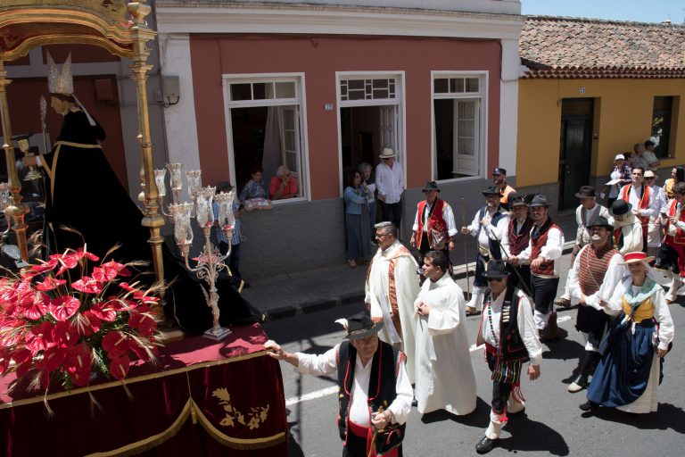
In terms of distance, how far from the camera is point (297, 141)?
10211mm

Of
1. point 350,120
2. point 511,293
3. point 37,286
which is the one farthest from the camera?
point 350,120

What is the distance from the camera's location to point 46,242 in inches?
184

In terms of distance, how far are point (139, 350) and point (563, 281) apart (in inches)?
313

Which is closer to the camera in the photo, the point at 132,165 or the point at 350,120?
the point at 132,165

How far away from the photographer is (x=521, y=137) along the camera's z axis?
42.0 feet

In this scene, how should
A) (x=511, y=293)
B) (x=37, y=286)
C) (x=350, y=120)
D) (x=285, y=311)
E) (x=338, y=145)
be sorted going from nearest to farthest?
(x=37, y=286), (x=511, y=293), (x=285, y=311), (x=338, y=145), (x=350, y=120)

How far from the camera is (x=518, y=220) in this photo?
24.1 feet

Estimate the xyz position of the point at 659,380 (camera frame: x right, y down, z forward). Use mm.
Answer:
(3020, 1448, 5484)

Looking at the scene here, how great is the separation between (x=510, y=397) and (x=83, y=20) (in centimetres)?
495

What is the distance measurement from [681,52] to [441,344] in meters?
16.2

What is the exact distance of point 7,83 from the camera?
16.9 feet

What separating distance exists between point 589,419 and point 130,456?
13.6 feet

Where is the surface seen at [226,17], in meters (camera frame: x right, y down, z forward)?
(-1.80, -3.29, 8.98)

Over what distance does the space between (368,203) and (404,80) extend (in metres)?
2.41

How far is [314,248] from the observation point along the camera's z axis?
34.2ft

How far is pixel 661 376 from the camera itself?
5.53m

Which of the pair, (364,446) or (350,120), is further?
(350,120)

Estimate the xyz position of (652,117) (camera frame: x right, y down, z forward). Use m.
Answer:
(8.47, -3.04, 15.74)

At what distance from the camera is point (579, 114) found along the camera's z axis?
14.3 m

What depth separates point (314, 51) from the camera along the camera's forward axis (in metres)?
9.85

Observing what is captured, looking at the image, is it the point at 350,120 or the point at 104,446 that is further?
the point at 350,120

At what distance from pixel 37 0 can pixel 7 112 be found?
1.33 metres
